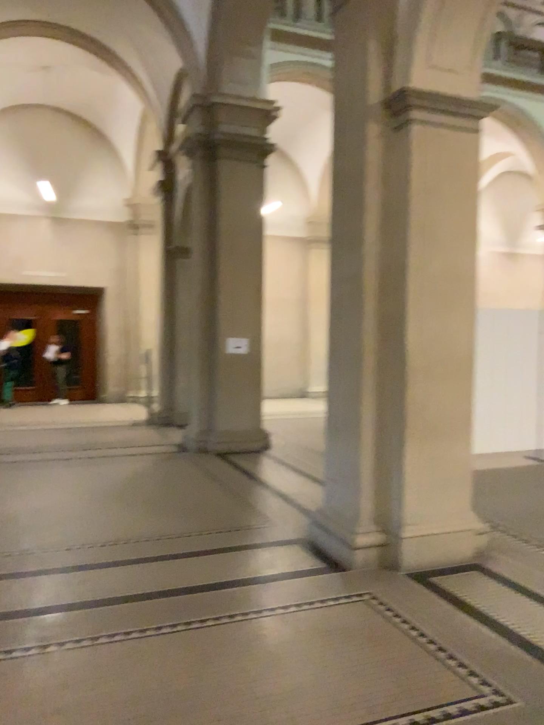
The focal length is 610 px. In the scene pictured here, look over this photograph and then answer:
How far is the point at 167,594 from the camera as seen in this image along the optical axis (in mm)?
3596

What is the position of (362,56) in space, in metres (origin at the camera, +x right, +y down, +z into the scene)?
(0.60, -2.05, 4.09)

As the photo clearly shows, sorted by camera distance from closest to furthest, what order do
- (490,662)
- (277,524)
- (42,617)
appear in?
1. (490,662)
2. (42,617)
3. (277,524)

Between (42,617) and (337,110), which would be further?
(337,110)

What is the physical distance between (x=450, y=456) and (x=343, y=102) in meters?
2.57

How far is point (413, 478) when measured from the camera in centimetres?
412

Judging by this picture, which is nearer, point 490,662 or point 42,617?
point 490,662

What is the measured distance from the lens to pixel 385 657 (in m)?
2.92

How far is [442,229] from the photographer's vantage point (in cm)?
414

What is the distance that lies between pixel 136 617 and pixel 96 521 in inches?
70.7

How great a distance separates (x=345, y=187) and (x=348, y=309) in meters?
0.84

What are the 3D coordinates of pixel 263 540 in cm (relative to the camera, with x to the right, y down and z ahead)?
(-7, 135, 454)

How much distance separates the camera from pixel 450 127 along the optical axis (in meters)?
4.10

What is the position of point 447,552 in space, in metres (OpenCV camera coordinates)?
(1.20, 1.32, 4.17)

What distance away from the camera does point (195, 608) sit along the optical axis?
11.2ft

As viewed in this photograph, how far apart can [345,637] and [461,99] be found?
3.45m

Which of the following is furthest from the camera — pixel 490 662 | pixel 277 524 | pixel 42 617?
pixel 277 524

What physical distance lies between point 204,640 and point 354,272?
2.47 m

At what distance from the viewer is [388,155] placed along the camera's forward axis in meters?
4.07

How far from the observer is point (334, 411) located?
4.34 m

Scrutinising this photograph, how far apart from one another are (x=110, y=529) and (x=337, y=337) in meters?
2.33

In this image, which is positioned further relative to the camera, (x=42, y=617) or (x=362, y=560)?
(x=362, y=560)

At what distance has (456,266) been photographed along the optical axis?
4176 mm
